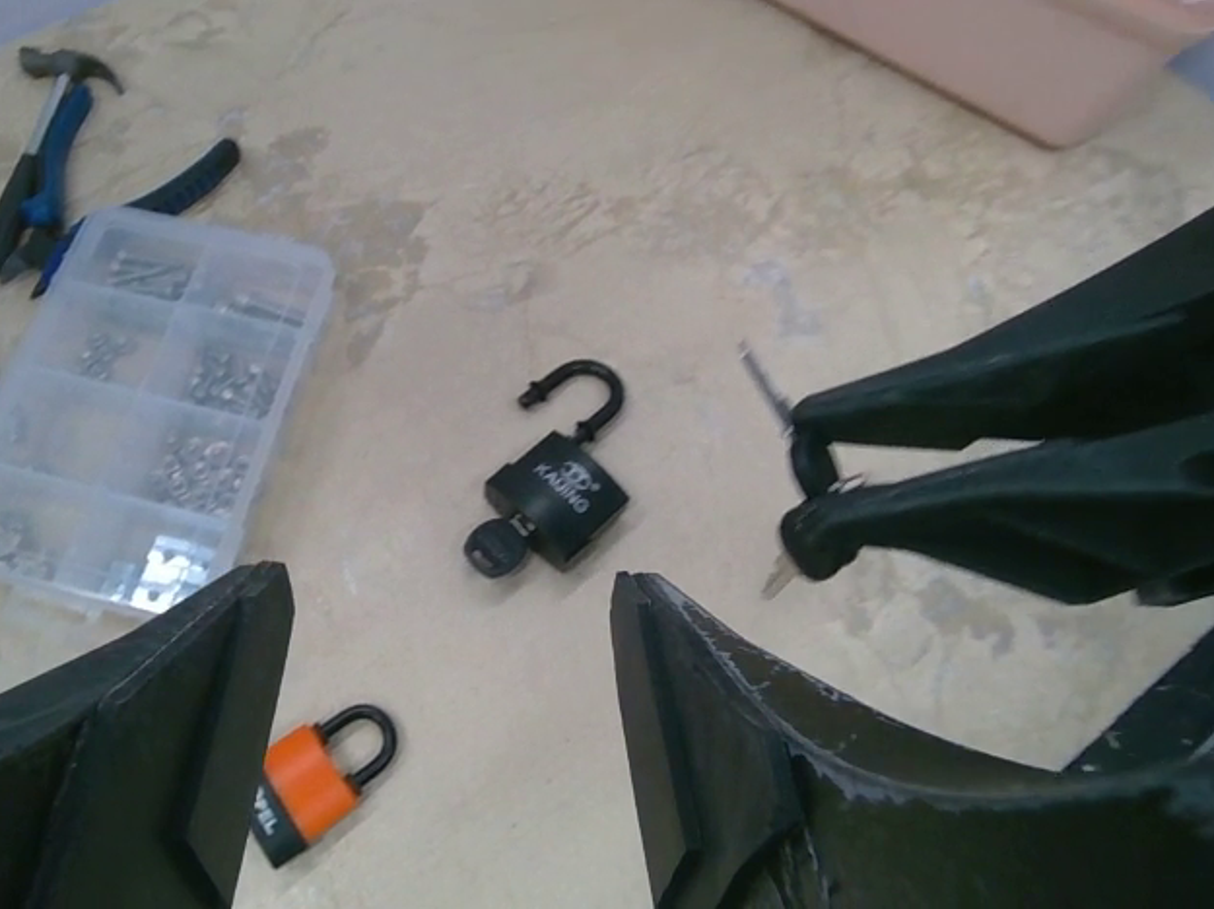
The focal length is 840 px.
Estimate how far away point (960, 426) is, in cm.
20.4
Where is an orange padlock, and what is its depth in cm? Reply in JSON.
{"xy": [317, 783], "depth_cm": 35.0}
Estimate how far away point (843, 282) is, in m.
0.484
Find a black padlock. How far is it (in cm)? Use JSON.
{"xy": [562, 492], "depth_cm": 39.8}
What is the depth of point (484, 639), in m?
0.397
